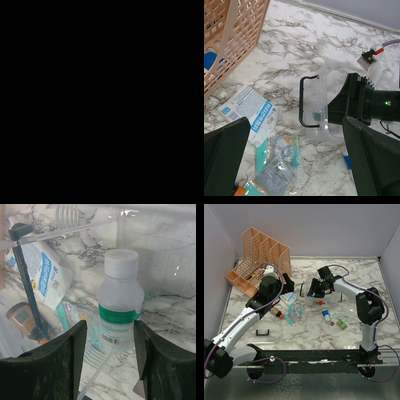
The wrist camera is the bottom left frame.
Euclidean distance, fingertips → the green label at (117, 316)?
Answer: Around 1.2cm to the green label at (117, 316).
